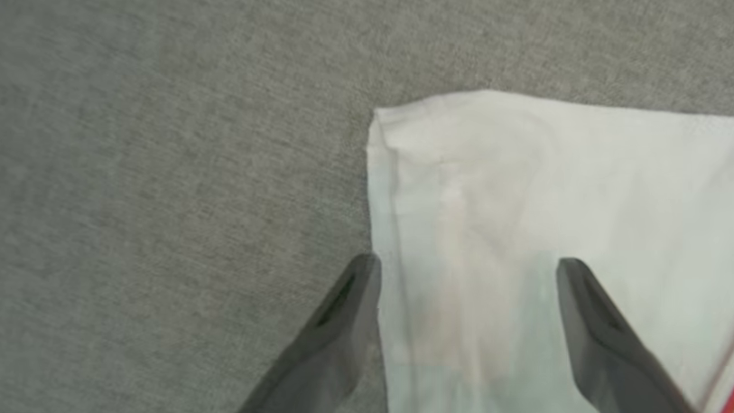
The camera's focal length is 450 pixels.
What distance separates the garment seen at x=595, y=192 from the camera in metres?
0.111 m
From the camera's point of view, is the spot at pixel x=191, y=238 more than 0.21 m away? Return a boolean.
false
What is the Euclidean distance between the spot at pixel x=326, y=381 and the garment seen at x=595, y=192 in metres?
0.083 m
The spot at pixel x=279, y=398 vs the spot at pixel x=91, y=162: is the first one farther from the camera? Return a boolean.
false
